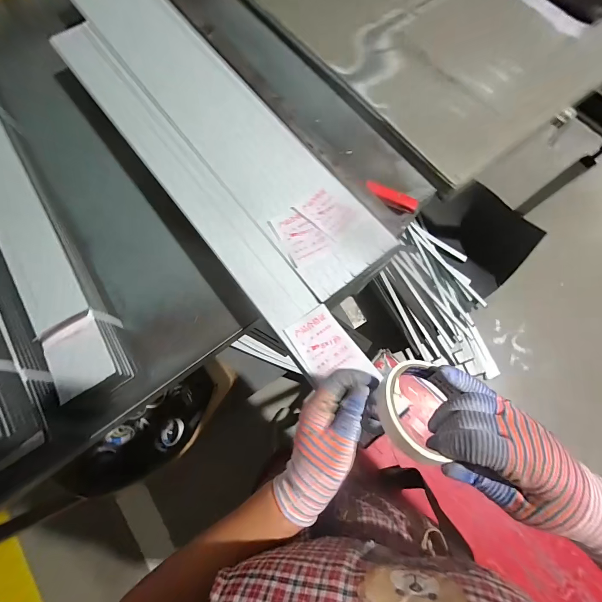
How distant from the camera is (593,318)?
1471 millimetres

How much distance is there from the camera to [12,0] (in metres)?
0.72

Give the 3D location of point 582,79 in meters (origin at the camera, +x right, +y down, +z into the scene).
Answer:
(0.782, -0.615, 0.830)

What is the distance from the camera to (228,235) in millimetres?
508

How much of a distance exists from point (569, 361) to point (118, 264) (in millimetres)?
2030

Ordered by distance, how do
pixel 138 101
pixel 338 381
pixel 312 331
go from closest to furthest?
pixel 338 381 → pixel 312 331 → pixel 138 101

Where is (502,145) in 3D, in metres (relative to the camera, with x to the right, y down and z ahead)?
(0.466, -0.361, 0.691)

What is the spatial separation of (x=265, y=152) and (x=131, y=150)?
25.8 cm

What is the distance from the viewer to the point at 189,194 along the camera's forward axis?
1.749 feet

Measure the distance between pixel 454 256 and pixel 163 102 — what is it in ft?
4.48

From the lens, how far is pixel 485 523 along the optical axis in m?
0.51

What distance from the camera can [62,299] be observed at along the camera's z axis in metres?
0.54

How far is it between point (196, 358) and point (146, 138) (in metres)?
0.43

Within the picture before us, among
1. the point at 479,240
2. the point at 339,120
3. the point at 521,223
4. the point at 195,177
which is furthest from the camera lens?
the point at 479,240

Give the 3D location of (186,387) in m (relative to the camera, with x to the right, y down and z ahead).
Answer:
(-0.399, 0.302, 1.041)

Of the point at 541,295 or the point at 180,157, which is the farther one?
the point at 541,295

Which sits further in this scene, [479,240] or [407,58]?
[479,240]

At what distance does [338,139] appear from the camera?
0.69 m

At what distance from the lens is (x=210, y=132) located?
587mm

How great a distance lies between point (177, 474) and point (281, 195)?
1091 millimetres

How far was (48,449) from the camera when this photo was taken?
45.1 centimetres

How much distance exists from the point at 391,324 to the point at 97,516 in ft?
4.39

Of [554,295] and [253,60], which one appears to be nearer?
[253,60]
